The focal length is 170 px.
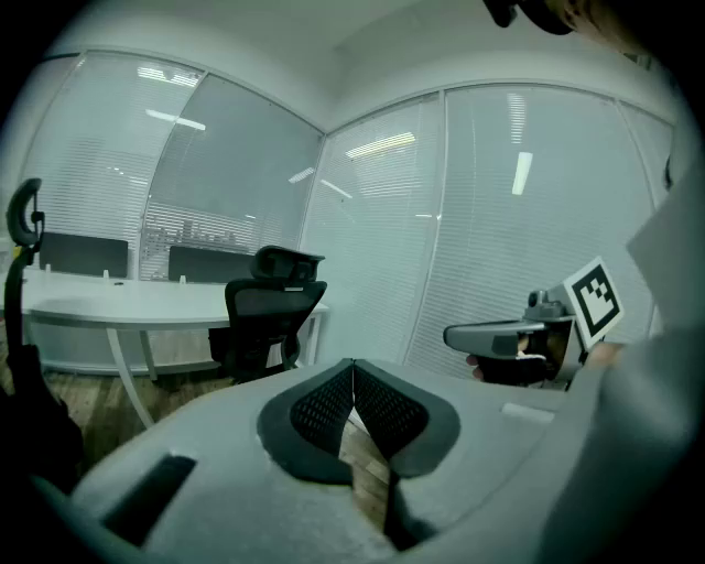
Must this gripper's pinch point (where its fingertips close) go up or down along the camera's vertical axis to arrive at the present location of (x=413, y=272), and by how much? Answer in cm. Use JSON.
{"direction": "up", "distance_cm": 8.9}

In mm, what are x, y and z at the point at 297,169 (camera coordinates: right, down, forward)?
(-506, -1024, 1332)

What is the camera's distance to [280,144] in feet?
3.745

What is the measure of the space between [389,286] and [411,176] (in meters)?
0.666

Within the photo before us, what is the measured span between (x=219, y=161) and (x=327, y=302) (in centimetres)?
133.8

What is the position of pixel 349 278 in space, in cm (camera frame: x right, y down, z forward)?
(-2.0, -0.9, 110.8)

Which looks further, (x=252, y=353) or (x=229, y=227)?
(x=229, y=227)

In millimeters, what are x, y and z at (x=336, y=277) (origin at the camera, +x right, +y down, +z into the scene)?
(-116, -18, 1188)

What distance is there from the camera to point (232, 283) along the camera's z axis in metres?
0.549

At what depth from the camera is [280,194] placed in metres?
1.283

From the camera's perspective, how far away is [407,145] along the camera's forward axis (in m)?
0.873

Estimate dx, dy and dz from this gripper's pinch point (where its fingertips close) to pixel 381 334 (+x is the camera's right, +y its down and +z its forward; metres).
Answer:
(0.160, 0.266, 0.819)

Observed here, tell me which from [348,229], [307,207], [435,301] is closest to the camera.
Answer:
[435,301]

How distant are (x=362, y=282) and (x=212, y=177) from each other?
130.5cm

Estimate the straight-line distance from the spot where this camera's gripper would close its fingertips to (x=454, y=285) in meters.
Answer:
0.756

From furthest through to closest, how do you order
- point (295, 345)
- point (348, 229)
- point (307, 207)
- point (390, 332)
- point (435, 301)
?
1. point (307, 207)
2. point (348, 229)
3. point (295, 345)
4. point (390, 332)
5. point (435, 301)

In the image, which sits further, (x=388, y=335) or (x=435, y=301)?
(x=388, y=335)

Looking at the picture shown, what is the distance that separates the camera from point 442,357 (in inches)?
27.88

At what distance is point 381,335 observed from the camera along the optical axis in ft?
3.047

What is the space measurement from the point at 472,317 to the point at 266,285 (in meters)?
0.897

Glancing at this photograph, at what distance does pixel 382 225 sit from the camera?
966mm

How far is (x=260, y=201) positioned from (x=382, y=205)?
970mm

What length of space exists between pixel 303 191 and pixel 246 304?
4.089 feet

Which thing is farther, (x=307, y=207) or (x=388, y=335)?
(x=307, y=207)

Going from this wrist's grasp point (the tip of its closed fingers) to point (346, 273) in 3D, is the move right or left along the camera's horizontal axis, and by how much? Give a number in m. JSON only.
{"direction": "left", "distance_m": 0.051}

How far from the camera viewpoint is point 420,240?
82.3 cm

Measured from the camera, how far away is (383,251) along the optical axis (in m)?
0.956
